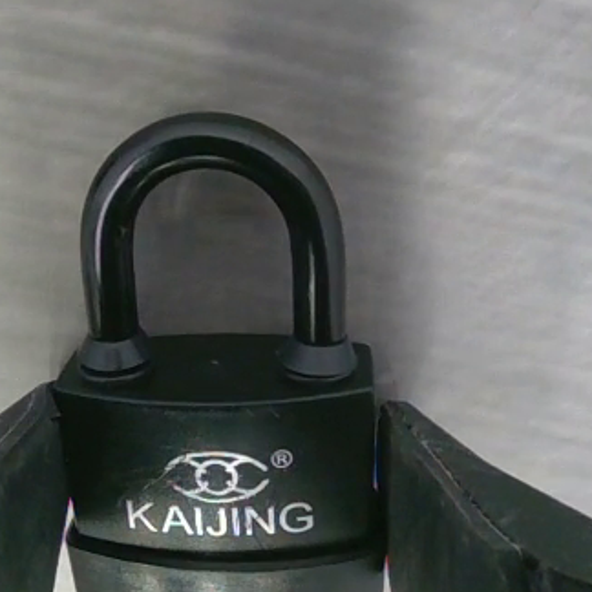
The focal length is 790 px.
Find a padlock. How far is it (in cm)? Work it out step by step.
Location: (225, 536)
Edge pixels: (54, 385), (372, 367)
Apparent span = sqrt((372 - 54)^2 + (385 - 367)^2) = 319 px
Real span: about 5.3 cm
Distance = focal length * real span / apparent span = 790 * 5.3 / 319 = 13.1 cm
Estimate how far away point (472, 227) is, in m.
0.135
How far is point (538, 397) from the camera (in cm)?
15.1
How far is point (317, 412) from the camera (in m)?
0.125
